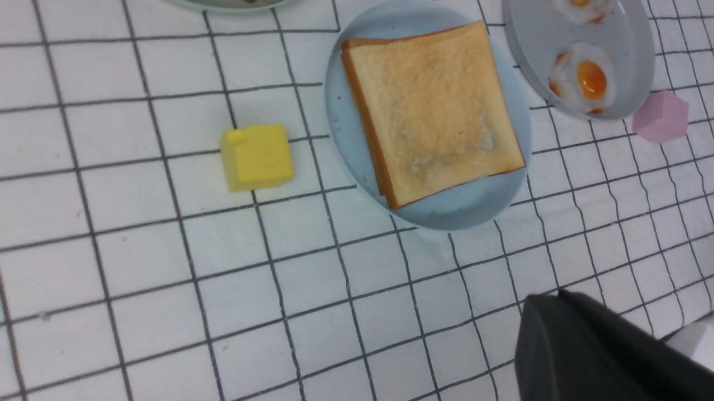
which one is more distant the spot at pixel [652, 84] or the plate located at [457, 209]
Write "not visible" for anything that's not in the picture.
The spot at pixel [652, 84]

Where along the depth axis is the pink cube located at [661, 117], counting from the camera? (in m) No need to be exact. Write "not visible" for anything that's not in the picture.
Around 0.48 m

